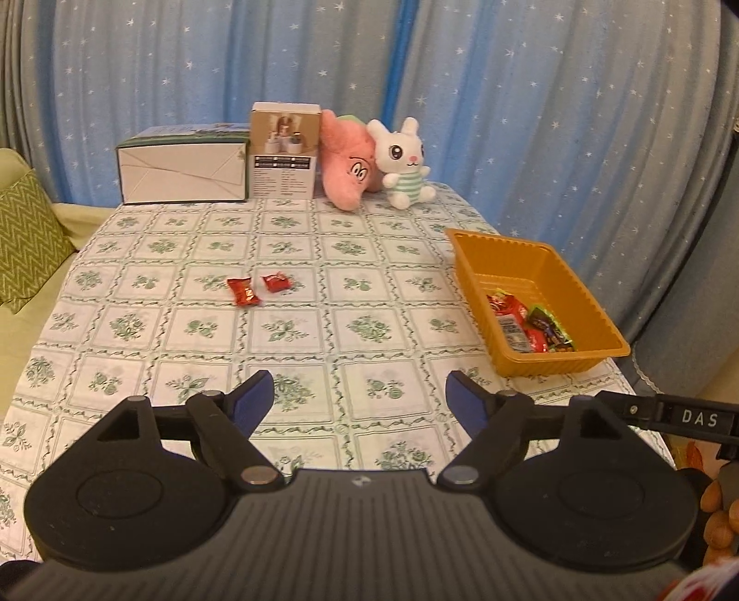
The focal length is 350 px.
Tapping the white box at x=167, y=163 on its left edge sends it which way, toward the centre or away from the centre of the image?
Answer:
toward the centre
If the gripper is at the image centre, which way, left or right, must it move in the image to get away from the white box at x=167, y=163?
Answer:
right
